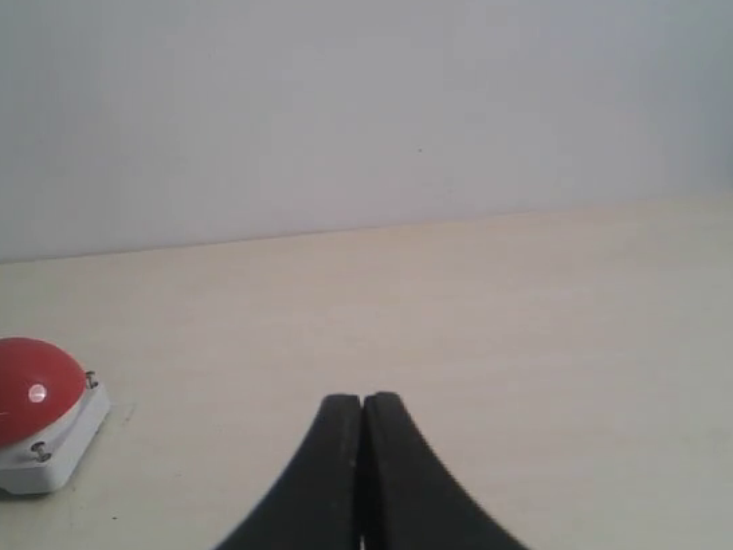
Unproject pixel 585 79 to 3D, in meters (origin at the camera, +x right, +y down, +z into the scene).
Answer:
(0.212, -0.189, 0.643)

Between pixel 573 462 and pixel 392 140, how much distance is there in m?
0.373

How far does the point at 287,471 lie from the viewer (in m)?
0.090

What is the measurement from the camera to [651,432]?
0.408 metres

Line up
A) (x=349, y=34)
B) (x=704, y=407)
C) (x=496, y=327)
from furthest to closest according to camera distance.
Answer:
(x=349, y=34), (x=496, y=327), (x=704, y=407)

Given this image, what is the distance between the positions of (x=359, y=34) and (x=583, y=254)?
290 millimetres

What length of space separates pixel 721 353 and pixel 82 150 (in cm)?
57.6

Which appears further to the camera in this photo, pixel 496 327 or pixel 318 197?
pixel 318 197

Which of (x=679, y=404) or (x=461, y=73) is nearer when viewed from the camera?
(x=679, y=404)

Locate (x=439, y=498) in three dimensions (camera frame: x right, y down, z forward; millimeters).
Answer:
(9, 28, 83)

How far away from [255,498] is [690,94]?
56.3cm

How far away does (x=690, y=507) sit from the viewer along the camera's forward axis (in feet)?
1.174

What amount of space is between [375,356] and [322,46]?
0.296 m

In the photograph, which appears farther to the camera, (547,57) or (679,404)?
(547,57)

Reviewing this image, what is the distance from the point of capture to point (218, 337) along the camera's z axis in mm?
536

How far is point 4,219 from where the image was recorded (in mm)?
668

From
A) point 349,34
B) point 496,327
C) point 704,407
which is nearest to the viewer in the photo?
point 704,407

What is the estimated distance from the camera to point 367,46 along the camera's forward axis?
60.9cm

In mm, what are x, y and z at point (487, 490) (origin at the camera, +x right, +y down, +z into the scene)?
(68, 120, 376)

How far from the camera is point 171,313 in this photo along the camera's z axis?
57.5 cm

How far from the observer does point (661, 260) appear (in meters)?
0.596

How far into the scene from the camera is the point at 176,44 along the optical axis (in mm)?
595

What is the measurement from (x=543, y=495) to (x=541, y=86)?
1.362 ft
